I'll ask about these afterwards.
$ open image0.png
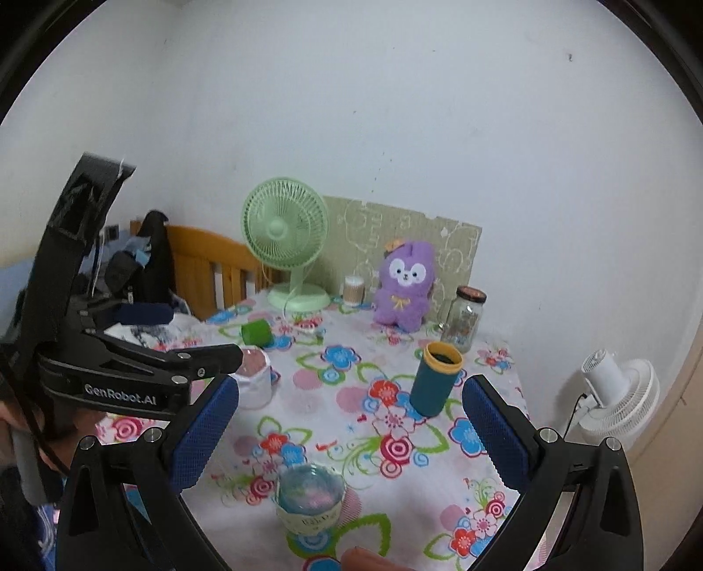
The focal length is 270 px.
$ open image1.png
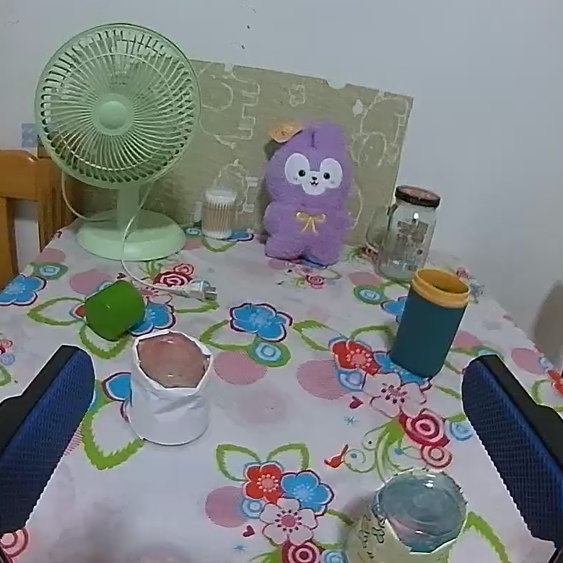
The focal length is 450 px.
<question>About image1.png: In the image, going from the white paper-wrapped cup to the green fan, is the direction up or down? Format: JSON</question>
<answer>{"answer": "up"}</answer>
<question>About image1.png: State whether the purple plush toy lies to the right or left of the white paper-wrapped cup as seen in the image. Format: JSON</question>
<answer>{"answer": "right"}</answer>
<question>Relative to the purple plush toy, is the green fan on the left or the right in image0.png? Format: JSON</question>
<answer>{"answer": "left"}</answer>
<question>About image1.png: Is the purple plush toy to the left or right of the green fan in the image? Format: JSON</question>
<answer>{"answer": "right"}</answer>
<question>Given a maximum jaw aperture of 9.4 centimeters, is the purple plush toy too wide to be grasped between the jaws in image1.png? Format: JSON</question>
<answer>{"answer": true}</answer>
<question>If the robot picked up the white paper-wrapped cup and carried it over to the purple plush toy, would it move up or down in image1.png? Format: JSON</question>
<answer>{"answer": "up"}</answer>
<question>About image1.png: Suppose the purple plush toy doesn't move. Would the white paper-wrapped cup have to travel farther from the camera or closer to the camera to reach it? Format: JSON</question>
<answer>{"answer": "farther"}</answer>
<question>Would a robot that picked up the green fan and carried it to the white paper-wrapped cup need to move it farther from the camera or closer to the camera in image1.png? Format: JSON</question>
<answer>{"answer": "closer"}</answer>
